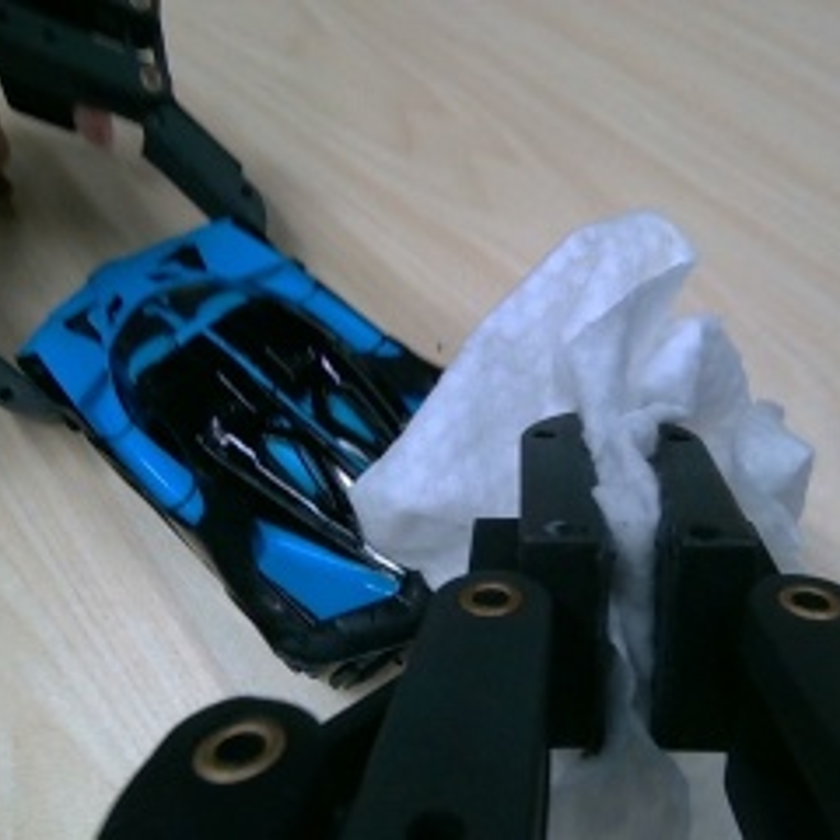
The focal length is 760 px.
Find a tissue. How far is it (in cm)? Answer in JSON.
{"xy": [582, 348], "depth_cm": 8.4}
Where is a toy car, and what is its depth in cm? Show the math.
Location: (232, 383)
Opposite edges: (177, 524), (386, 337)
Size in the image = √((386 - 177)² + (524 - 337)²) = 280 px
Physical size ≈ 6.0 cm
Depth = focal length · physical size / size in the image = 760 · 6.0 / 280 = 16.3 cm
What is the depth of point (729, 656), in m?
0.072
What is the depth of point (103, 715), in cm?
15.6
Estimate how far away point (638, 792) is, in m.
0.081
